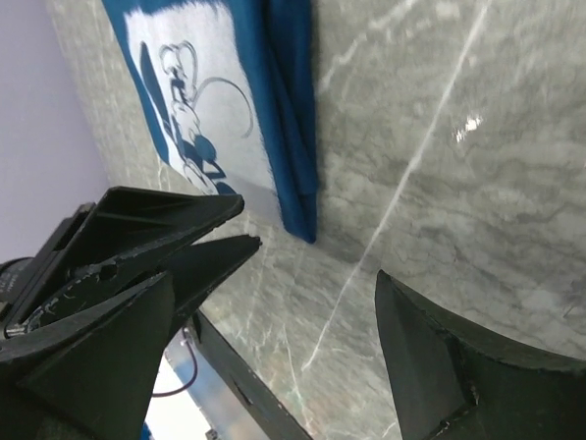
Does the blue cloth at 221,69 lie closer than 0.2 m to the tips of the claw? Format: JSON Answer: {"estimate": true}
